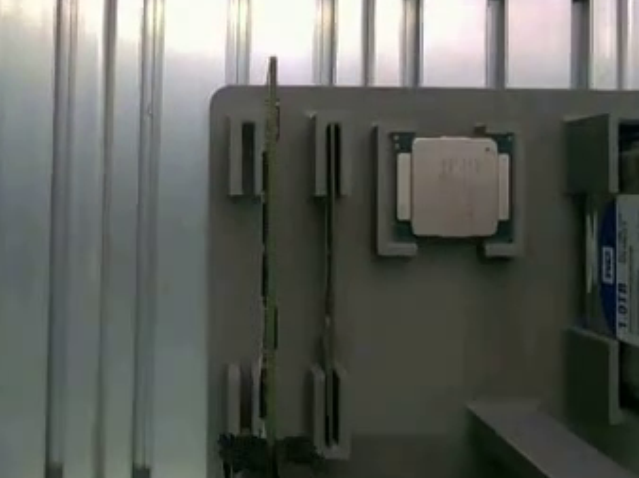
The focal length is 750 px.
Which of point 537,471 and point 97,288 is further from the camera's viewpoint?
point 97,288

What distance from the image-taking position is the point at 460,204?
331 mm

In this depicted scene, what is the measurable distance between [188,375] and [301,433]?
0.06 m

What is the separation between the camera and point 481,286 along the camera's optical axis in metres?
0.35

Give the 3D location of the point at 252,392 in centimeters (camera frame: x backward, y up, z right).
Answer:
(-33.1, -6.7, -3.0)

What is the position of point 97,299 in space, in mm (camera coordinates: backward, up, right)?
(-333, -28, -101)

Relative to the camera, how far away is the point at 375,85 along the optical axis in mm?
344

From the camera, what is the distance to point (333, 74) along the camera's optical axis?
0.34 meters

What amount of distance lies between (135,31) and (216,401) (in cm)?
17.3

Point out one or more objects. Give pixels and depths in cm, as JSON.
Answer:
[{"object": "grey holder", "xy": [424, 344], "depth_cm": 34.5}, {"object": "silver processor", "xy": [449, 186], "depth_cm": 33.0}]

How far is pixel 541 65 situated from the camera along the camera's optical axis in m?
0.35

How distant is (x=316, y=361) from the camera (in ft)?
1.11

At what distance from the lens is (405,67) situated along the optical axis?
0.35 metres

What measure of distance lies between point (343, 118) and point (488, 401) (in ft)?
0.47

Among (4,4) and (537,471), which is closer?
(537,471)

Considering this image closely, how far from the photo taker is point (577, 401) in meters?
0.35

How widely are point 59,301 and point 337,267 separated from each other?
127 millimetres

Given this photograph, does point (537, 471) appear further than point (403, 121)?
No
